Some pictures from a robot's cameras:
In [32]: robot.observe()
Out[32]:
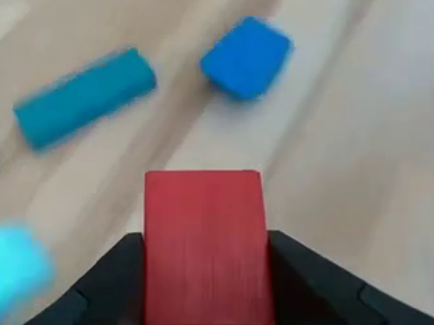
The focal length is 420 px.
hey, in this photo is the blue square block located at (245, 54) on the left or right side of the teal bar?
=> Right.
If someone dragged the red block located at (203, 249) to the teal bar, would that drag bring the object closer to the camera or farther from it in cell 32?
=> Farther.
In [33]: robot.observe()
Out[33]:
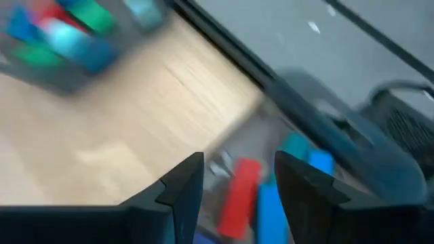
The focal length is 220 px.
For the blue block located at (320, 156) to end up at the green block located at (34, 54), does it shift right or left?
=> Left.
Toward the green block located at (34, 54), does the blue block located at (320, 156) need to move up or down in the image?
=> Up.
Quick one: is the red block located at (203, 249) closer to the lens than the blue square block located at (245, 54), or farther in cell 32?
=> Closer.
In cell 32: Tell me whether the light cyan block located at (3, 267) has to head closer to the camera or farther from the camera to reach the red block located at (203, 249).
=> Closer.
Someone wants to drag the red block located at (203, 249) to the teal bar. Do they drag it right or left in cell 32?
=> Left.
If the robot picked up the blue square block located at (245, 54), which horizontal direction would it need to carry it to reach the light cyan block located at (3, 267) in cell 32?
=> Left.
